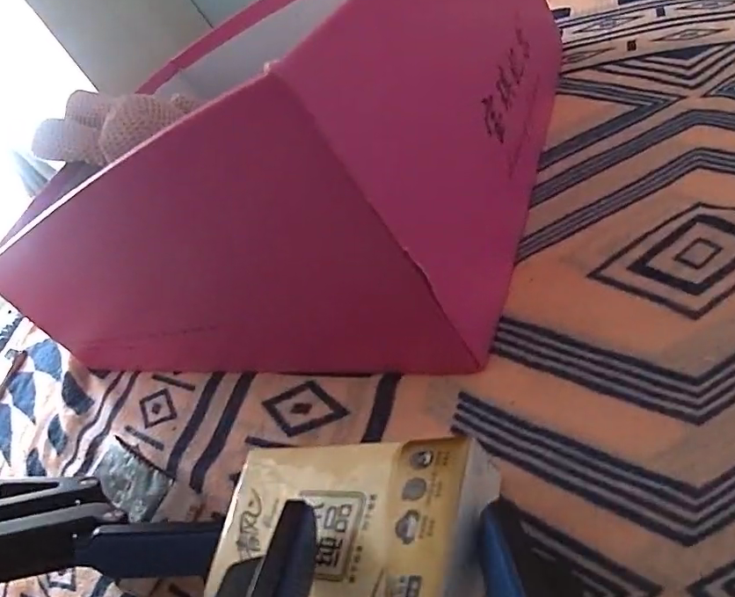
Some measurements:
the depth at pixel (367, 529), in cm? 11.5 cm.
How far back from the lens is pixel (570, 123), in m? 0.231 m.
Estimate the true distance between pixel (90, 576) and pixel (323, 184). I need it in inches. 7.9 in.
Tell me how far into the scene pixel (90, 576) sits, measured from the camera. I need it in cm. 19.5 cm.
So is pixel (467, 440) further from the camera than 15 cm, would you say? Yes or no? No.
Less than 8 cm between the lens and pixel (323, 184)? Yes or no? No.
